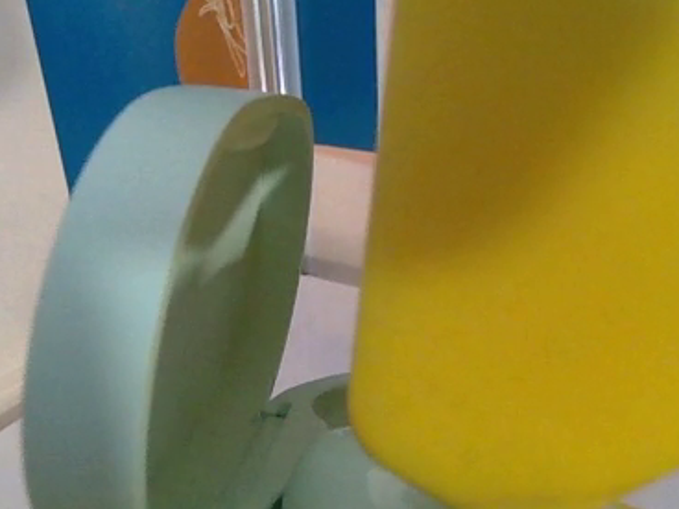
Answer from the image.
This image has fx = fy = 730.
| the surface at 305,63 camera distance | 32 inches |
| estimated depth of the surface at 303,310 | 29 inches |
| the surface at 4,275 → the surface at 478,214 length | 25 inches |
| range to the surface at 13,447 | 22 inches |
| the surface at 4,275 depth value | 23 inches |
